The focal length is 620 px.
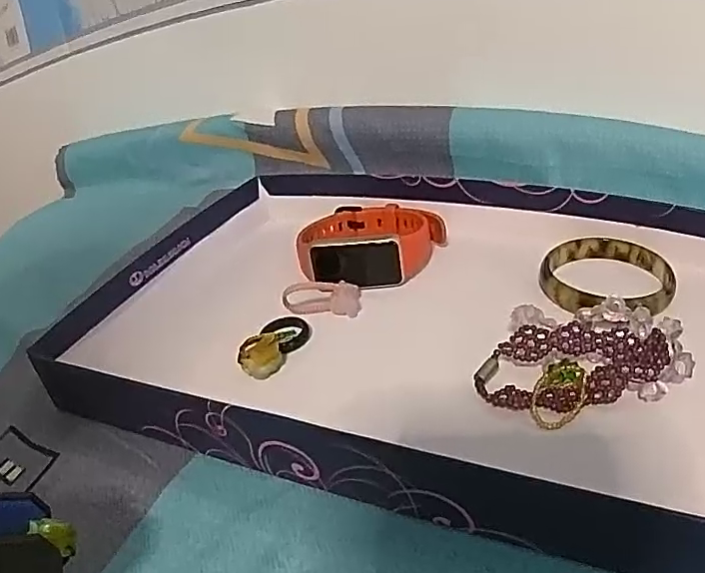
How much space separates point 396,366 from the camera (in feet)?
0.768

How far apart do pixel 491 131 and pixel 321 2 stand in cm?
15.7

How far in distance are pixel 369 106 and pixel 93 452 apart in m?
0.301

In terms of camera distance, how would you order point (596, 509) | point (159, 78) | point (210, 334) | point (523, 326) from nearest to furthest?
point (596, 509)
point (523, 326)
point (210, 334)
point (159, 78)

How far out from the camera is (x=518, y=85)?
1.220 ft

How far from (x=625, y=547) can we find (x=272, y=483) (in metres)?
0.115

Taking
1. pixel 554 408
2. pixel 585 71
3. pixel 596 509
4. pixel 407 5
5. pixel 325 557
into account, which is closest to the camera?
pixel 596 509

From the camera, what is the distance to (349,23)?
16.11 inches

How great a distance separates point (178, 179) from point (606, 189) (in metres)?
0.356

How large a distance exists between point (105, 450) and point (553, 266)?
213 millimetres

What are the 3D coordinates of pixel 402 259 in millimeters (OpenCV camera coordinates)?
(23, -13, 279)

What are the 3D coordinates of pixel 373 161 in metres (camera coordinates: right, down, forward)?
(0.014, -0.090, 0.431)

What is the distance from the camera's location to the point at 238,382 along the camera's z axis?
0.243 meters

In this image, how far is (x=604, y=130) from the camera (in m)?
0.342

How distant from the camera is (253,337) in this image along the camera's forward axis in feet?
0.823

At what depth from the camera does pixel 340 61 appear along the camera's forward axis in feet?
1.406

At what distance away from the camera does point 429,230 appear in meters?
0.299

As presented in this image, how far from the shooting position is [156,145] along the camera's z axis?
0.528 m

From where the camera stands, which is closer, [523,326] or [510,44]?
[523,326]

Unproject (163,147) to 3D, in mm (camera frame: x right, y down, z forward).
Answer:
(-167, -132, 525)

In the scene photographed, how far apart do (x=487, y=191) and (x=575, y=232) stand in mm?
49

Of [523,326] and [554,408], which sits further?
[523,326]

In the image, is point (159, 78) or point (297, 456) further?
point (159, 78)
